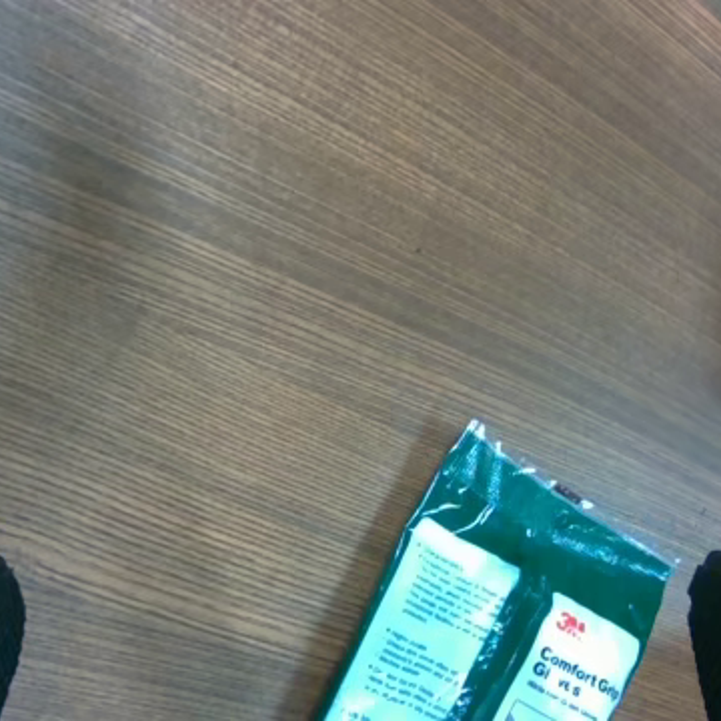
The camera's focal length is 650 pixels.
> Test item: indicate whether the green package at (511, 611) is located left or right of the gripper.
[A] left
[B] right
[B] right
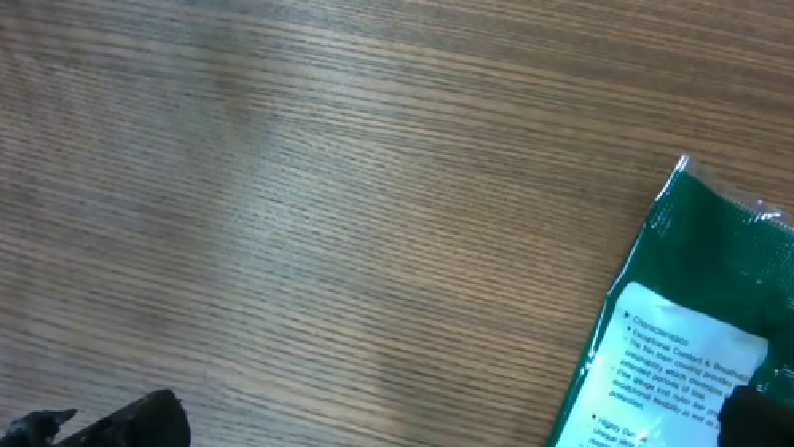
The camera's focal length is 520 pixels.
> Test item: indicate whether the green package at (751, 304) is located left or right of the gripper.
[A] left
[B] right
[B] right
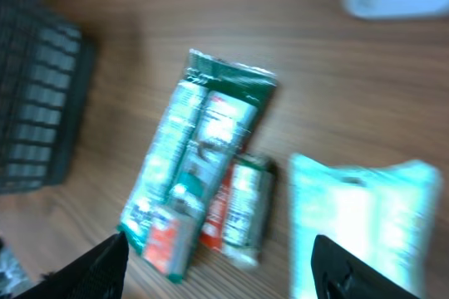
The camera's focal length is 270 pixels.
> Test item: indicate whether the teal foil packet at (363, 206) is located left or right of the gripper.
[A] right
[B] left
[A] right
